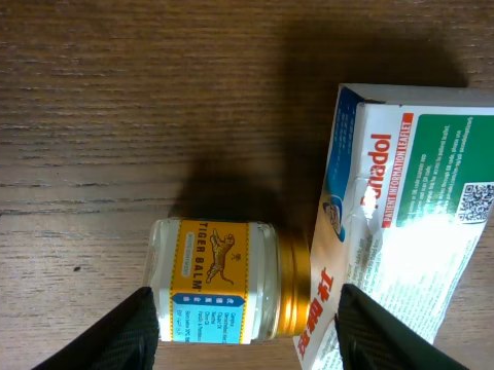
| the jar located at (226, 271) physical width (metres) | 0.05 |
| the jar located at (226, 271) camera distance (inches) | 4 |
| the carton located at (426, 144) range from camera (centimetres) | 9 |
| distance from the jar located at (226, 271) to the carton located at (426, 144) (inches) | 3 |
